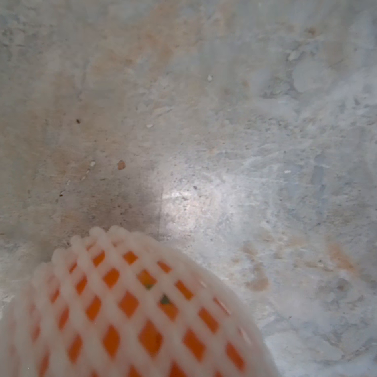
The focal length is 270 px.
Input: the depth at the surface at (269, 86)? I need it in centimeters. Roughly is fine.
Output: 12 centimeters
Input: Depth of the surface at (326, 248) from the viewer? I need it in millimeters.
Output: 160 millimeters
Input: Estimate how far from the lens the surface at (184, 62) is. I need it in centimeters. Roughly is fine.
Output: 11 centimeters
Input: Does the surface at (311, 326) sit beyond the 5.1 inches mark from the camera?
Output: yes
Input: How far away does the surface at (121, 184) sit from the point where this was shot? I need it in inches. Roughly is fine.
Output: 4 inches
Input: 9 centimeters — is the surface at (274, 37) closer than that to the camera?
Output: no
